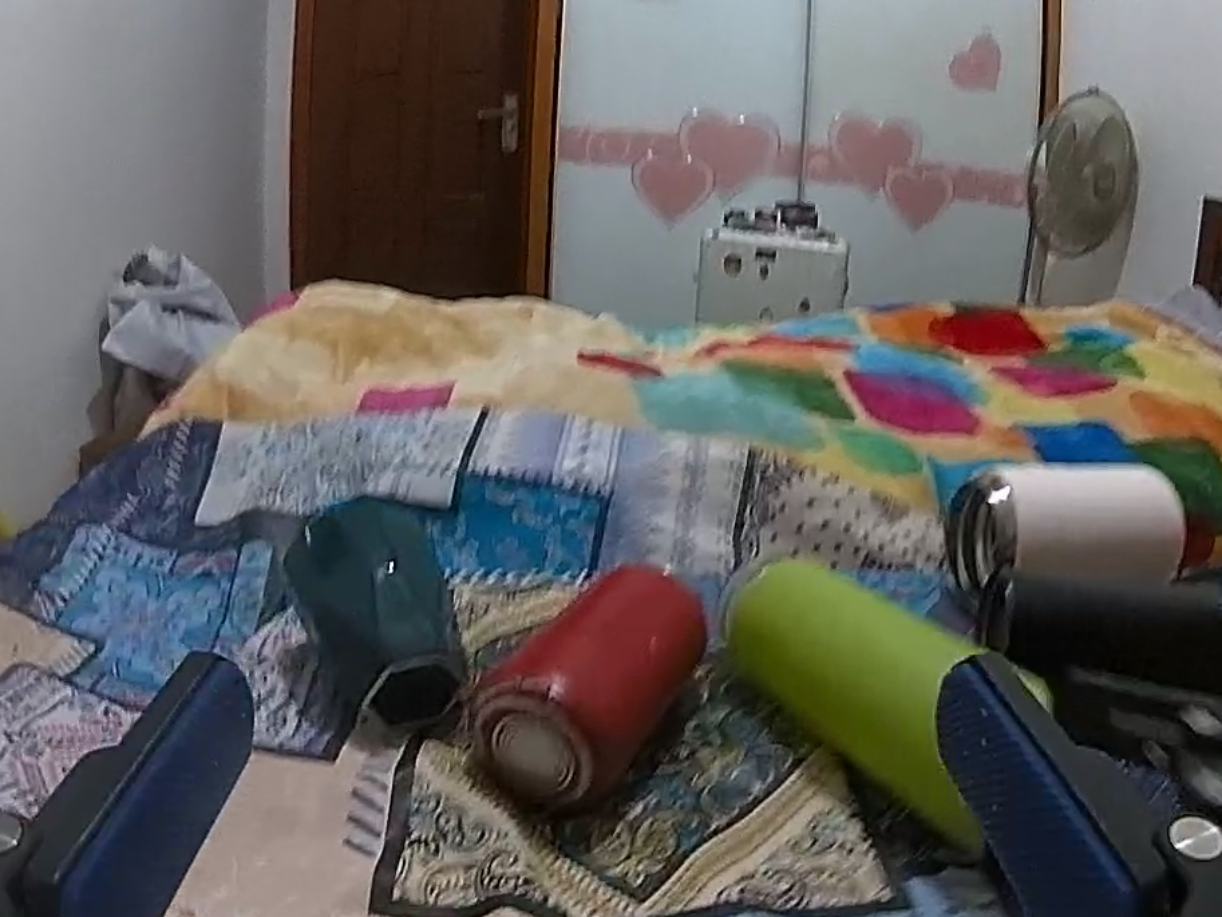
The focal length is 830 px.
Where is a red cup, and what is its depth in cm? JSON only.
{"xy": [589, 688], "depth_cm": 27.3}
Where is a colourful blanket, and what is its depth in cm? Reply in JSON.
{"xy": [863, 394], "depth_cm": 90.8}
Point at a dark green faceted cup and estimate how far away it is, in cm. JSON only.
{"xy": [382, 621], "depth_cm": 31.6}
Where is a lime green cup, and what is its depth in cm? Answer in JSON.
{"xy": [850, 688], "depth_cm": 28.9}
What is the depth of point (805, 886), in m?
0.239
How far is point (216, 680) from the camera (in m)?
0.099
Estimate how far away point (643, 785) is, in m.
0.293
